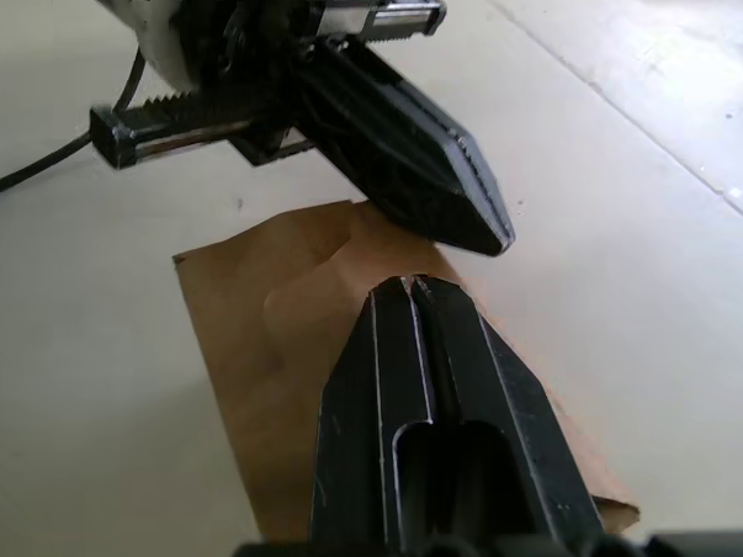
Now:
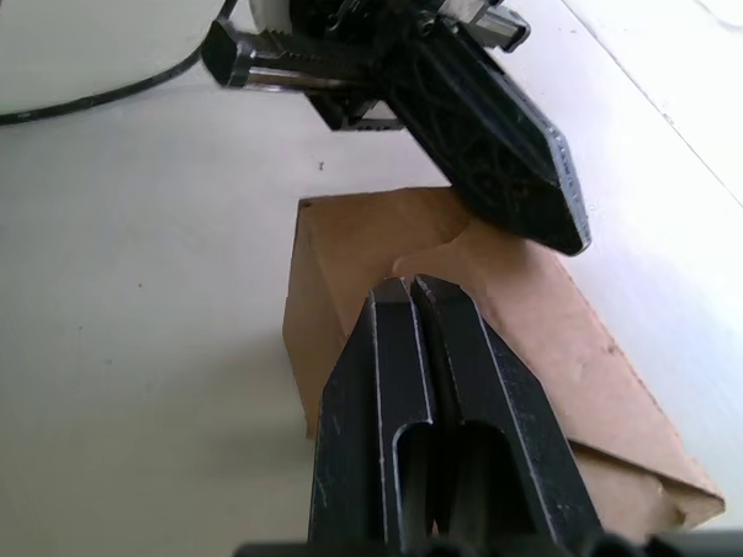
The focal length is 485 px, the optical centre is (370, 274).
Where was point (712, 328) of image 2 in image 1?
[657, 301]
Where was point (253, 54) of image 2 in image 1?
moved
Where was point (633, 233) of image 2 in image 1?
[566, 216]
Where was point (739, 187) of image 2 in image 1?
[673, 148]
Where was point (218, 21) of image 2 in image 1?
moved
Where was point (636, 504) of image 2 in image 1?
hidden
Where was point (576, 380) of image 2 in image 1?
hidden
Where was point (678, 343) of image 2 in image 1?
[622, 324]
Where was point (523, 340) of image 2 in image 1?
hidden
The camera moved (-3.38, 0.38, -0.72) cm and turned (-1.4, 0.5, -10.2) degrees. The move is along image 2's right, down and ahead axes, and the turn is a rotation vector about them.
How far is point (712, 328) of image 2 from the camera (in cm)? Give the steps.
Same point in image 1: (657, 301)
Lens distortion: small
Without the rotation = (657, 301) rotated by (1.4, -0.5, 10.2) degrees = (642, 339)
Disparity in x = 642 − 712 = -70 px
Pixels from centre = 642 − 370 = 272 px
Depth = (focal length × move right − pixels from centre × move ahead) ÷ disparity = (485 × (-3.38) − 272 × (-0.72)) ÷ (-70) = (-1639.3 − (-195.84)) ÷ (-70) = -1443.46 ÷ (-70) = 20.6 cm
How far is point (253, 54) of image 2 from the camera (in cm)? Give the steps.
Same point in image 1: it moved, so can't triangulate
Estimated depth ≈ 10.8 cm
